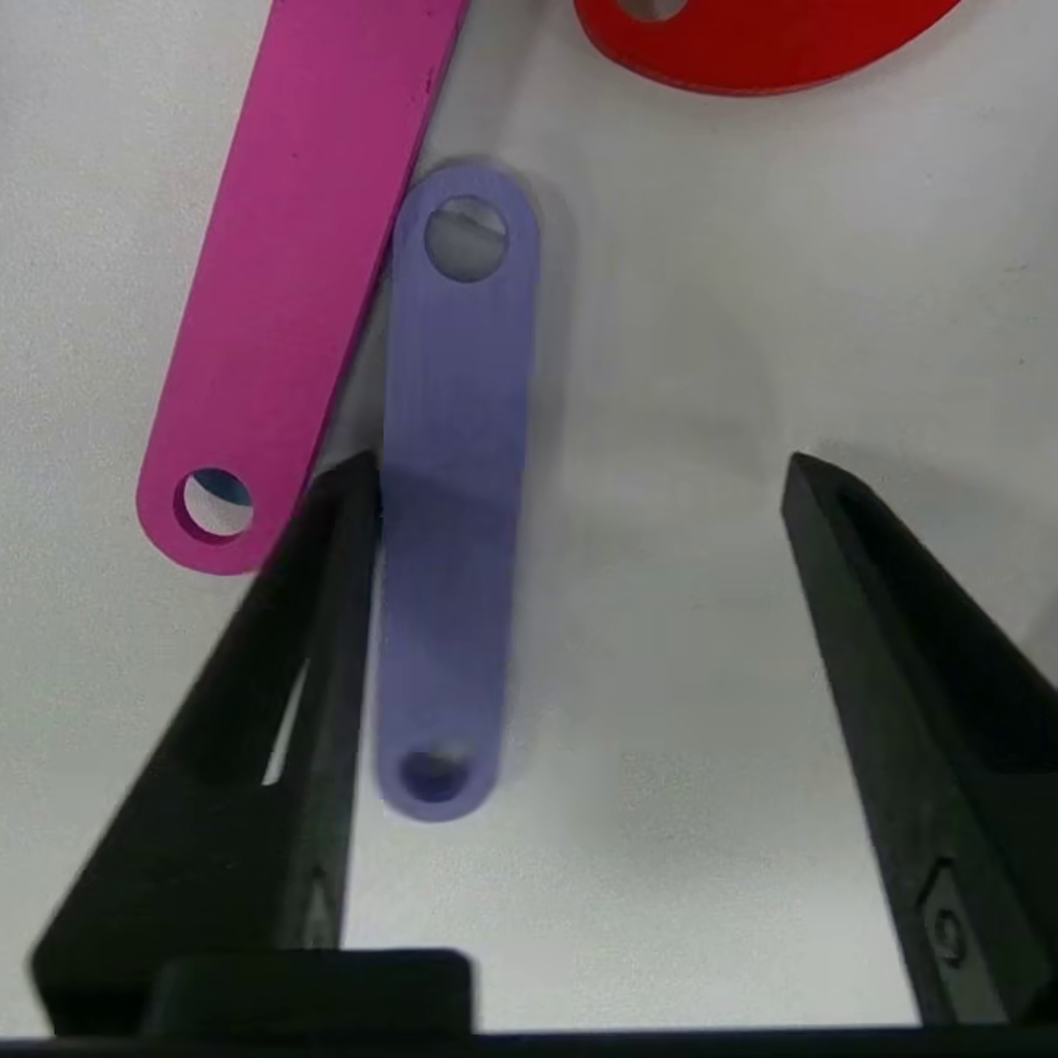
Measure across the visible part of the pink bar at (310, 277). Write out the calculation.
Physical span ≈ 2.0 cm
Opposite edges: (205, 243), (368, 297)
Span in pixels = √((368 − 205)² + (297 − 243)²) = 172 px
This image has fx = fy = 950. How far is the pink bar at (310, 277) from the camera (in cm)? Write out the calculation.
Distance from the camera = focal length × physical span ÷ span in pixels = 950 × 2.0 ÷ 172 = 11.0 cm
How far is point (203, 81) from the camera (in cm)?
11.5
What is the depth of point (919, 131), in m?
0.119
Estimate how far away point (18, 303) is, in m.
0.121
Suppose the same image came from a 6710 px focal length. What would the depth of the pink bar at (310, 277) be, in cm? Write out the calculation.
Distance from the camera = focal length × physical span ÷ span in pixels = 6710 × 2.0 ÷ 172 = 78.0 cm
